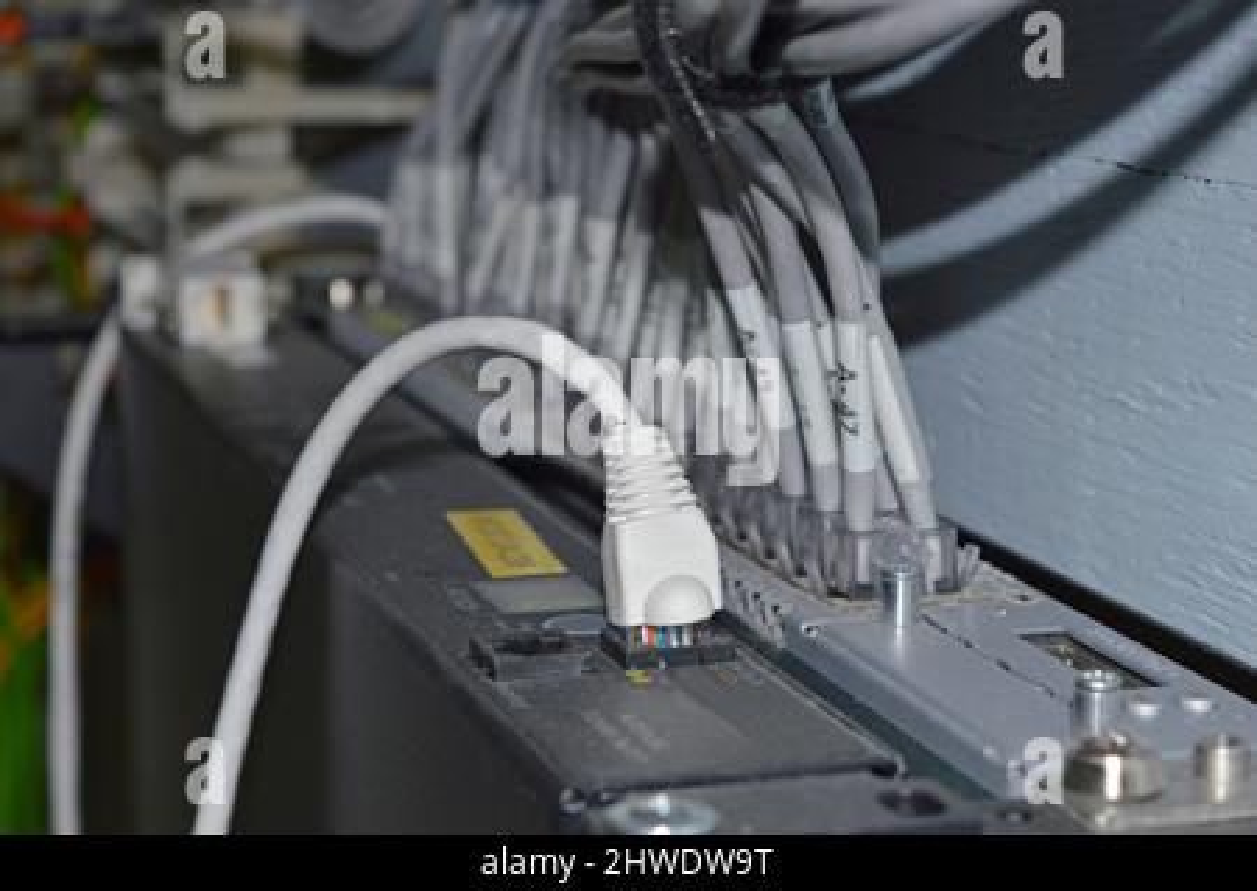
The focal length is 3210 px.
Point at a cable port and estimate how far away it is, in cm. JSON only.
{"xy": [666, 646], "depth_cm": 41.1}
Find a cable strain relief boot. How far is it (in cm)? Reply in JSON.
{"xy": [655, 534], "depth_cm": 40.6}
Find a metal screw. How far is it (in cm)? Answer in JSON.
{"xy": [660, 816], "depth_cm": 35.9}
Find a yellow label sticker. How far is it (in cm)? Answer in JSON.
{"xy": [504, 543], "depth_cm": 46.6}
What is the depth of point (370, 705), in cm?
44.5
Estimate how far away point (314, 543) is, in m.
0.470
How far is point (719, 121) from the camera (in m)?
0.421
